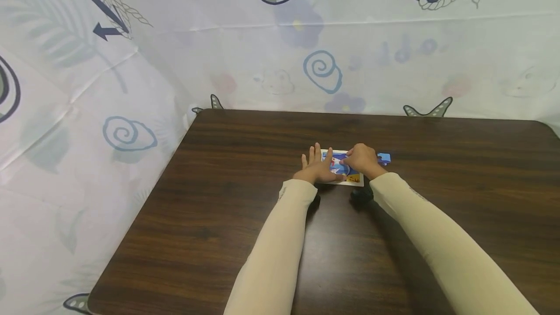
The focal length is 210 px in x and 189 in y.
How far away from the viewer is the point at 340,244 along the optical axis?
0.42m

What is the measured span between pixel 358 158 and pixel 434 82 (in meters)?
0.32

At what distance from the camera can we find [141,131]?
0.51 m

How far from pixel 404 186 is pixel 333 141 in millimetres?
258

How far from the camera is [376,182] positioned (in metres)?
0.38

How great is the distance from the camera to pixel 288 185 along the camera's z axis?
0.39 metres

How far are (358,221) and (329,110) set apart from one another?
0.37m

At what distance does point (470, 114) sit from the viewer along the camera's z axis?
582mm

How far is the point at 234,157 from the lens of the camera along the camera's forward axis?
1.889ft

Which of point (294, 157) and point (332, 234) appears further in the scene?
point (294, 157)

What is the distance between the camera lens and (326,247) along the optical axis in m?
0.42

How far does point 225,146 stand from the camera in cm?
60.2

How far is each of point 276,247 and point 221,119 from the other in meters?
0.53

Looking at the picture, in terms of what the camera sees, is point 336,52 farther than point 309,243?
Yes

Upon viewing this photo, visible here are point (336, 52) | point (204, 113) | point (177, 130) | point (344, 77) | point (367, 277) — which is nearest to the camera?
point (367, 277)

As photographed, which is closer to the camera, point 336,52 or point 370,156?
point 370,156

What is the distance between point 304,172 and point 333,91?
30.4 cm

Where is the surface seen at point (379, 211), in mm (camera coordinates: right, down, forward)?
(201, 129, 456)

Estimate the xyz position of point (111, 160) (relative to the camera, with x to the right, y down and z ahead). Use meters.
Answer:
(-0.354, 0.006, 0.426)

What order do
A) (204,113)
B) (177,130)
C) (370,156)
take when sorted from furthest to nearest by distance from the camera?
(204,113), (177,130), (370,156)

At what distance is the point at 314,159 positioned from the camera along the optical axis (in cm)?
52.4

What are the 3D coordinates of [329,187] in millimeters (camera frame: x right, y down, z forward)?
(102, 77, 496)

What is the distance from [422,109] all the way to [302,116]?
34.7cm
